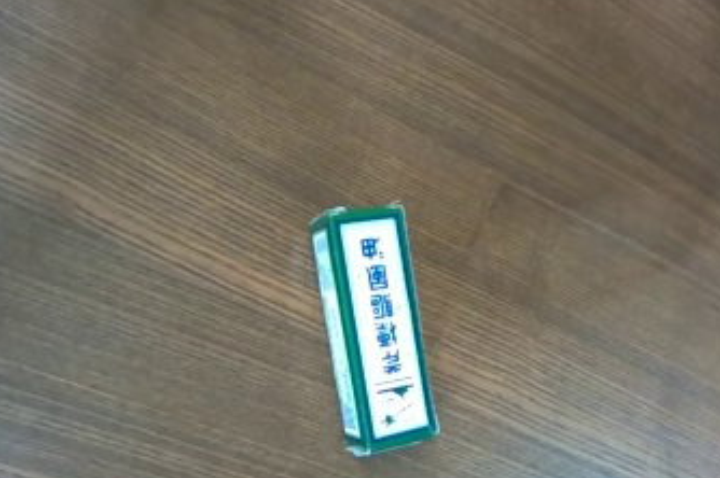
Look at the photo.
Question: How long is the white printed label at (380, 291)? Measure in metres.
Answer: 0.084 metres.

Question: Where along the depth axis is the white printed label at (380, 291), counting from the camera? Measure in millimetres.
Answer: 272 millimetres.

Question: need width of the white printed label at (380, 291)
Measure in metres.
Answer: 0.024 metres.

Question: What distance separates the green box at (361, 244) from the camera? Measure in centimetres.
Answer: 27.0 centimetres.

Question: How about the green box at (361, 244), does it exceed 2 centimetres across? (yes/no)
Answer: Yes.

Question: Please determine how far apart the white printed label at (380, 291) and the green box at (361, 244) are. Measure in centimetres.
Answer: 2.0 centimetres.

